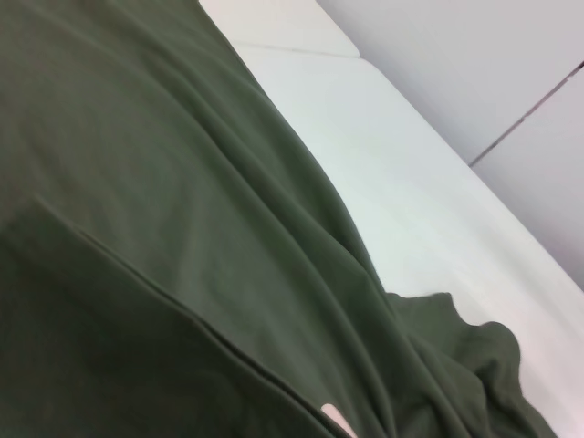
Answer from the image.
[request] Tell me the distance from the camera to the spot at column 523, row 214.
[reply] 71.0 centimetres
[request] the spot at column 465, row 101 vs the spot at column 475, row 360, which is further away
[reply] The spot at column 465, row 101
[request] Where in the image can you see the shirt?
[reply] column 137, row 182
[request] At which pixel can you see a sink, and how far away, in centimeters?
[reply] Can't see any sink
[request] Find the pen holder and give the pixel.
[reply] Not visible
